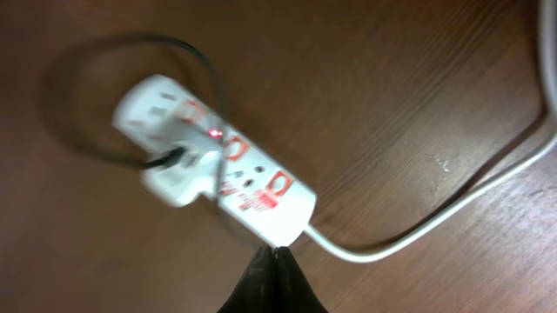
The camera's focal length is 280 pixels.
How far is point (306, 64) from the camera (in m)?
0.273
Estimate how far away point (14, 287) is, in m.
0.332
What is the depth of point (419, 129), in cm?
27.8
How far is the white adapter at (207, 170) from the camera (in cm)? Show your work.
Actual size ≈ 20.9 cm
Opposite edges: (121, 102), (293, 239)
Size in pixels = √((293 - 121)² + (239 - 102)²) = 220 px
Distance = focal length × actual size / size in pixels = 280 × 20.9 / 220 = 26.6 cm
